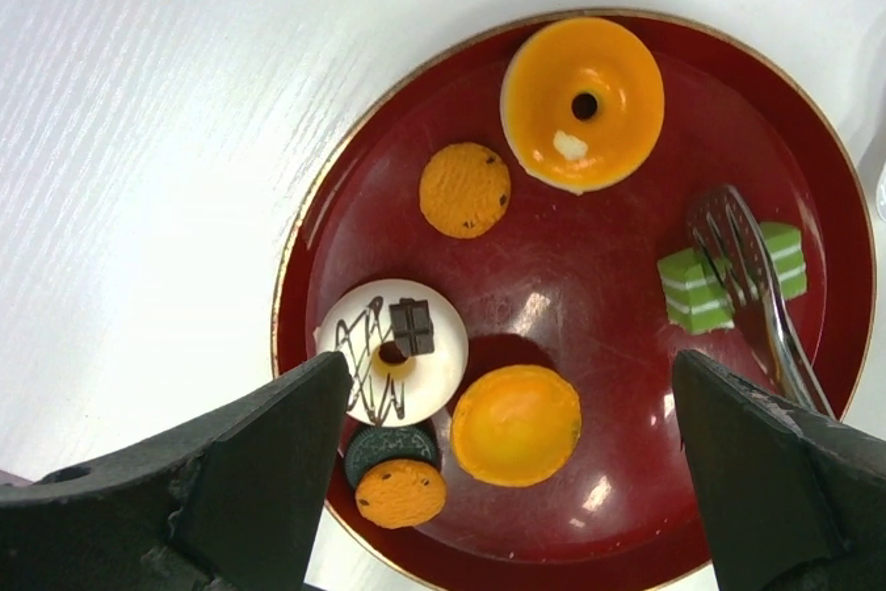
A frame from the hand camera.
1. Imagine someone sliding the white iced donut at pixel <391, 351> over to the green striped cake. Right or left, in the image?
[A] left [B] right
[B] right
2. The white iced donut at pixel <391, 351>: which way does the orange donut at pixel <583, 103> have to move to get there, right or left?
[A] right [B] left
[B] left
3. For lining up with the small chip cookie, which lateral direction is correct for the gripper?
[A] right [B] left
[B] left
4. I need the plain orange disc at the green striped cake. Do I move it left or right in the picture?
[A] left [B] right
[B] right
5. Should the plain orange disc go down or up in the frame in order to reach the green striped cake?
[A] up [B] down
[A] up
